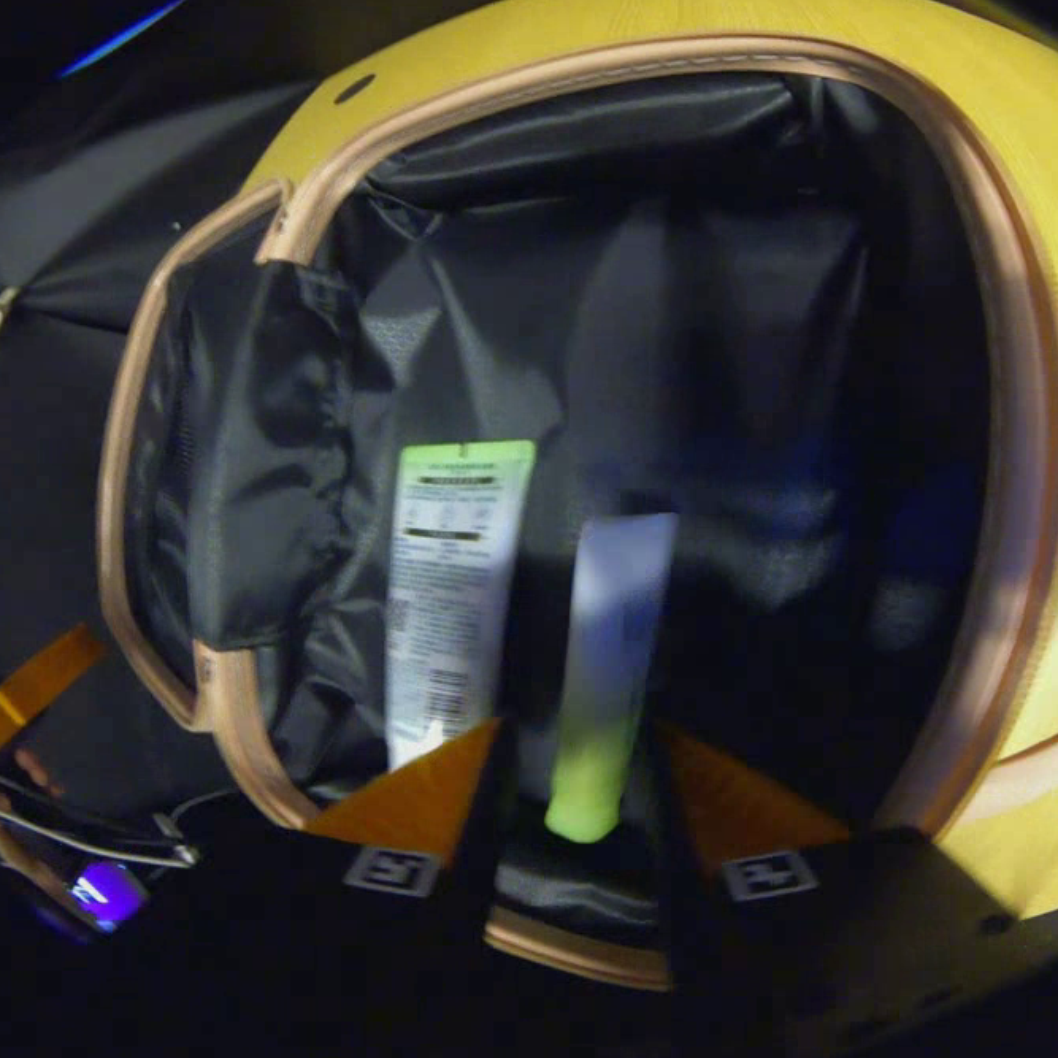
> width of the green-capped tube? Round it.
2 cm
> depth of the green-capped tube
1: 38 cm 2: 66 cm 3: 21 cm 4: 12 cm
4
